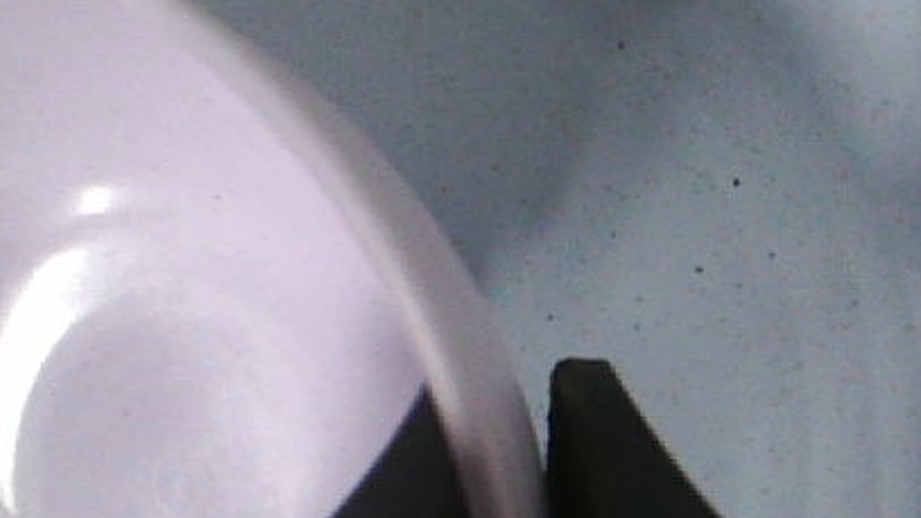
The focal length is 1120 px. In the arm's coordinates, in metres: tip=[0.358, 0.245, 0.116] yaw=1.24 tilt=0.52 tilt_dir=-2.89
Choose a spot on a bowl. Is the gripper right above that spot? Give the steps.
Bowl: pixel (130, 306)
Going straight down, the gripper lands at: (534, 441)
Offset right in the image ≈ -0.061 m
Offset up in the image ≈ 0.012 m
Image right, in the arm's axes = (cos(yaw), sin(yaw)) = (cos(1.24), sin(1.24)) = (0.325, 0.946)
Image up, in the arm's axes = (-sin(yaw), cos(yaw)) = (-0.946, 0.325)
Move = offset right × image right + offset up × image up = -0.061 × (0.325, 0.946) + 0.012 × (-0.946, 0.325) = (-0.031, -0.054) m
Goal = tip + move = (0.358, 0.245) + (-0.031, -0.054) = (0.327, 0.191) m
Distance to move = √((-0.031)² + (-0.054)²) = 0.062 m
Lined up (within 0.02 m)? 0.062 ≥ 0.02, so no
